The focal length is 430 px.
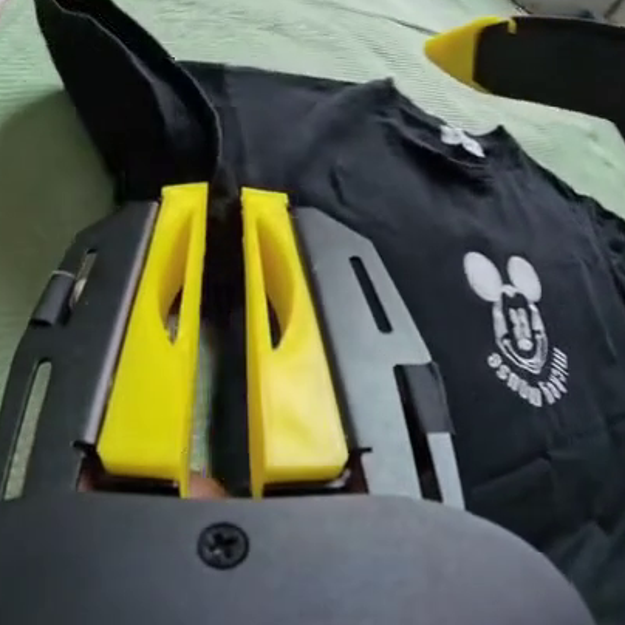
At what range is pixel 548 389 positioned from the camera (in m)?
0.400

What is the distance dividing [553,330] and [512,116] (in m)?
0.378

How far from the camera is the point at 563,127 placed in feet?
2.443

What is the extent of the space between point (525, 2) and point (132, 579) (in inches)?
81.91

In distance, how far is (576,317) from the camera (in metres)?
0.471

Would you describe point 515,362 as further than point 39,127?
Yes

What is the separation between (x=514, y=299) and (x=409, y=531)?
16.21 inches

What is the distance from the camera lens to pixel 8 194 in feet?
0.709

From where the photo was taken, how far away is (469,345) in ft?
1.187

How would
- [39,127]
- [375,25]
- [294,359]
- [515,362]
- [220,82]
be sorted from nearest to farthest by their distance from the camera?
1. [294,359]
2. [39,127]
3. [220,82]
4. [515,362]
5. [375,25]

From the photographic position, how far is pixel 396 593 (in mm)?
53

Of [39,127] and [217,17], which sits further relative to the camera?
[217,17]

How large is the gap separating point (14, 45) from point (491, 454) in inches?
19.73

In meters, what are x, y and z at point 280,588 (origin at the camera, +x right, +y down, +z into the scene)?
(-0.003, 0.036, 0.051)

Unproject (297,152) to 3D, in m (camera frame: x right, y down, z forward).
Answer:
(-0.009, -0.127, 0.332)

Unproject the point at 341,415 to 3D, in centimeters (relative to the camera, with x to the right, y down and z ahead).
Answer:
(0.5, 1.8, 7.7)

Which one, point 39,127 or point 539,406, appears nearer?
point 39,127

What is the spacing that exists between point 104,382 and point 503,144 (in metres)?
0.598

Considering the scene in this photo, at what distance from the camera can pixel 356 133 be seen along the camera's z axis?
0.384m

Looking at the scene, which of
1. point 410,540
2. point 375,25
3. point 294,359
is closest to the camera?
point 410,540

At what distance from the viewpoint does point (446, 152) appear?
445 mm

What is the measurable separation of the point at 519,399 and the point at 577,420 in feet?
0.321

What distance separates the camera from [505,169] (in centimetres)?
51.9
